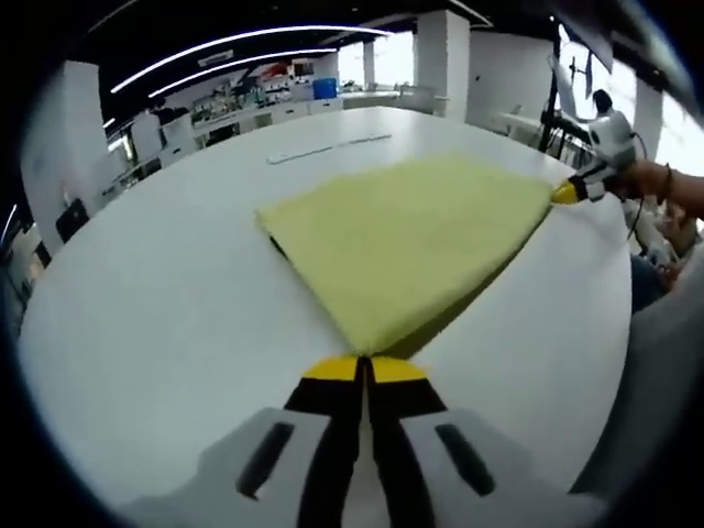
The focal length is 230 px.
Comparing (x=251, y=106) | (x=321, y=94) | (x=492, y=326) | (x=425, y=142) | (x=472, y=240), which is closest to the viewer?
(x=492, y=326)

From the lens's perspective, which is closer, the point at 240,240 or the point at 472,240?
the point at 472,240

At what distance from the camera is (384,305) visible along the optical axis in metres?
0.144

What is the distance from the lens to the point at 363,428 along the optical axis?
95 mm

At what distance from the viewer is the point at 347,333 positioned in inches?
5.32

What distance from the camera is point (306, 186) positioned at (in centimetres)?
30.7

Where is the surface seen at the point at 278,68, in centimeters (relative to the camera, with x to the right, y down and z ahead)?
(-215.7, -492.1, 423.8)

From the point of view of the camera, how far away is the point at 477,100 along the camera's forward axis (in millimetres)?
3624

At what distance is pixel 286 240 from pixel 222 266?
2.74 inches

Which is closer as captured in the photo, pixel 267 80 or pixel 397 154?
pixel 397 154

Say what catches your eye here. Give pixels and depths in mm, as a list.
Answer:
- white table (165, 297): 167 mm

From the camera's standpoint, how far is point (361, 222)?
0.213 m

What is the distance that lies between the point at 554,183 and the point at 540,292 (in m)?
0.352

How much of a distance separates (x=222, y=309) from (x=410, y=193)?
0.233m

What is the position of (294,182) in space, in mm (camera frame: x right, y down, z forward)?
(-101, -114, 323)

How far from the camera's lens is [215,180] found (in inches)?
15.08

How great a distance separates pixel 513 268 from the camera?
17.5 centimetres

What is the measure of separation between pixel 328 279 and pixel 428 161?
0.964 ft
